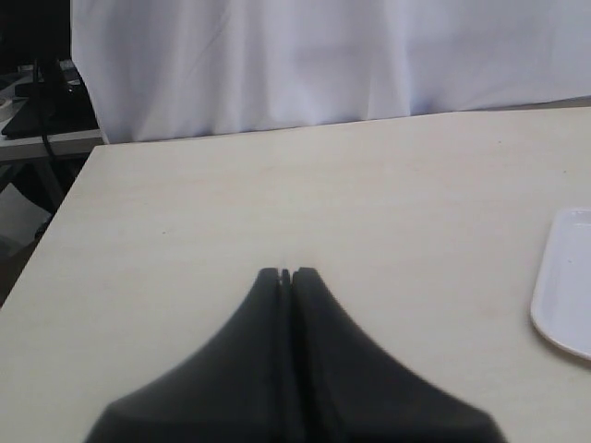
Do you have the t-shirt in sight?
No
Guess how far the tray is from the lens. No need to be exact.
Around 35 cm
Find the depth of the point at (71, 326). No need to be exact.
Around 38 cm
